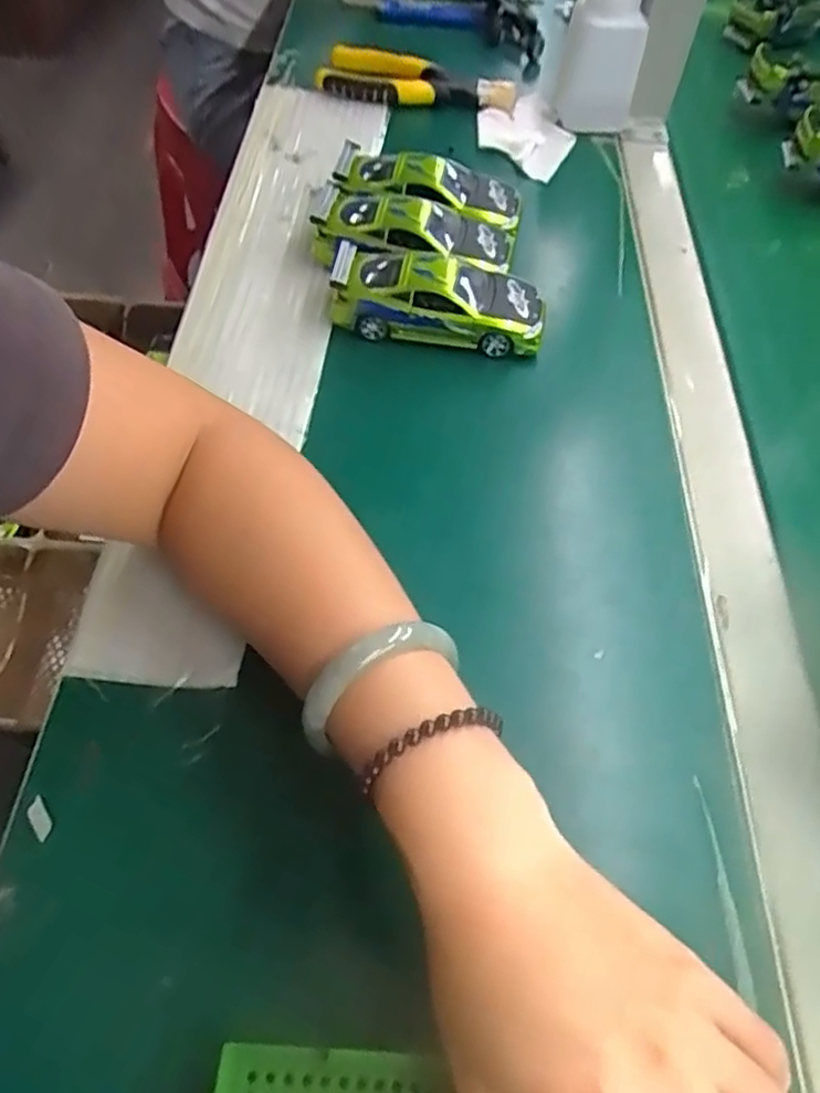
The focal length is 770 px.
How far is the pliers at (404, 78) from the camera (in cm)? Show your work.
Opposite edges: (317, 69), (516, 102)
Real size parallel to the image plane ≈ 17.4 cm
Size in the image = √((516 − 317)² + (102 − 69)²) = 202 px
Depth = focal length × real size / size in the image = 770 × 17.4 / 202 = 66.3 cm
